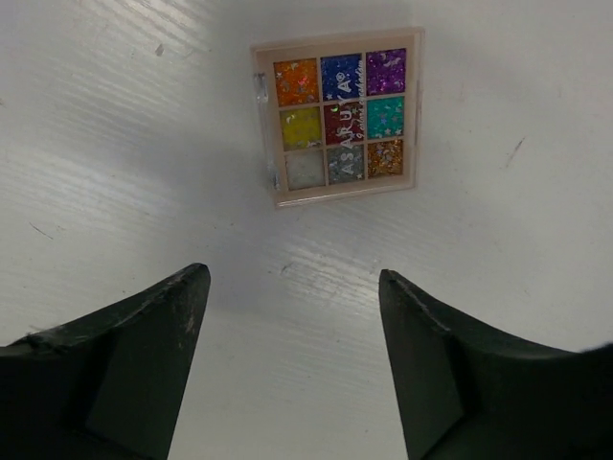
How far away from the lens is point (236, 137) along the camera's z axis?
0.169 meters

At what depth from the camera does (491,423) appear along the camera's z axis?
0.203ft

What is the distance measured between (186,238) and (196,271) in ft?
0.172

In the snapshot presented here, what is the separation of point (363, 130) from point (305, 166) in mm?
31

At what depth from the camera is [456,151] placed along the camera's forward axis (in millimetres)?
189

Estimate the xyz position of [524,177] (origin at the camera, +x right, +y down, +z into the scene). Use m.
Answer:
(0.118, -0.030, 0.203)

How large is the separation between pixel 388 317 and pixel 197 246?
0.342ft

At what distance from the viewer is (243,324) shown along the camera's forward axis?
0.218 metres

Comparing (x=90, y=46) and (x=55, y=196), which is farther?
(x=55, y=196)

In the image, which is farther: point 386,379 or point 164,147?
point 386,379

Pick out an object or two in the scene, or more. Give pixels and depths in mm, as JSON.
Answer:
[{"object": "multicolour palette", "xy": [337, 117], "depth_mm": 166}, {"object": "tabletop", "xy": [115, 172], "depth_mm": 167}]

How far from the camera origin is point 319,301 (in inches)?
8.62

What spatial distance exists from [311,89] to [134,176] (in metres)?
0.088

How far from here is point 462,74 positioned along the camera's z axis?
171 millimetres

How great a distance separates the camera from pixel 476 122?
183 millimetres

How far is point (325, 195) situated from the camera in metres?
0.186

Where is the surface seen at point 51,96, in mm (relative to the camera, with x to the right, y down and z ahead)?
(-103, -55, 149)
